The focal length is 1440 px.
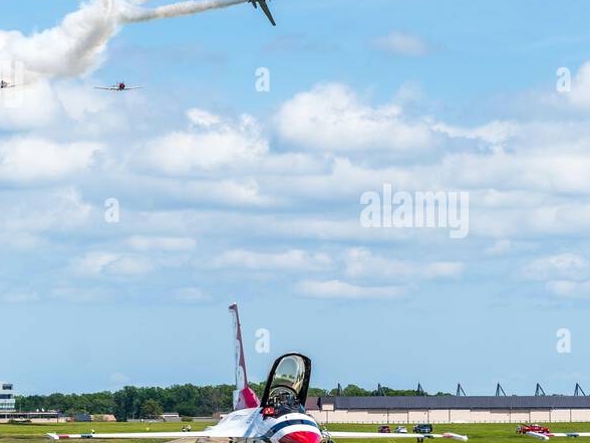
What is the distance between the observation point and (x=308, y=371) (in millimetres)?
40701

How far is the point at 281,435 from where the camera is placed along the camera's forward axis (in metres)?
38.7

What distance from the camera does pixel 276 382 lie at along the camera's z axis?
134 feet

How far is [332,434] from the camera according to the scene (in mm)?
44435

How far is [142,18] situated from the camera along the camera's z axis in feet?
200
